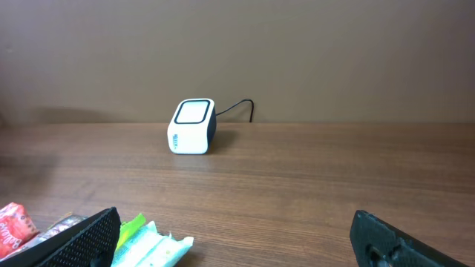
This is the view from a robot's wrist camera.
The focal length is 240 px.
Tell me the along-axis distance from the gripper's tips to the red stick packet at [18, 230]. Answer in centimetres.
16.7
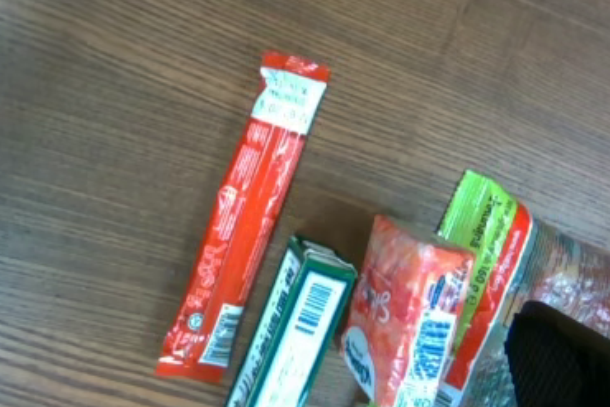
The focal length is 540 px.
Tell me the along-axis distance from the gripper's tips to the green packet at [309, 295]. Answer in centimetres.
10.2
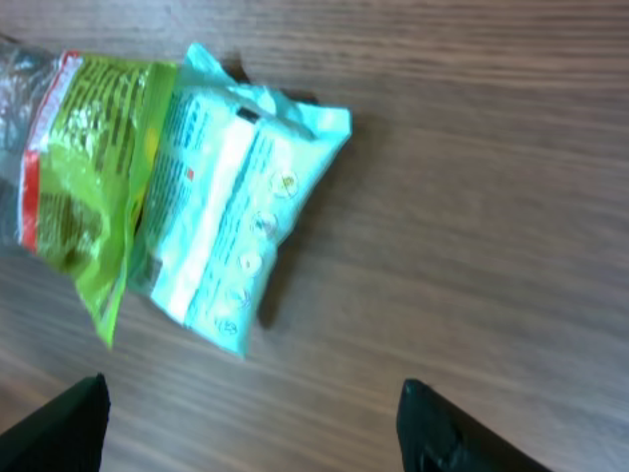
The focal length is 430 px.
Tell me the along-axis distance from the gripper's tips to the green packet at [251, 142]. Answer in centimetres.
10.0
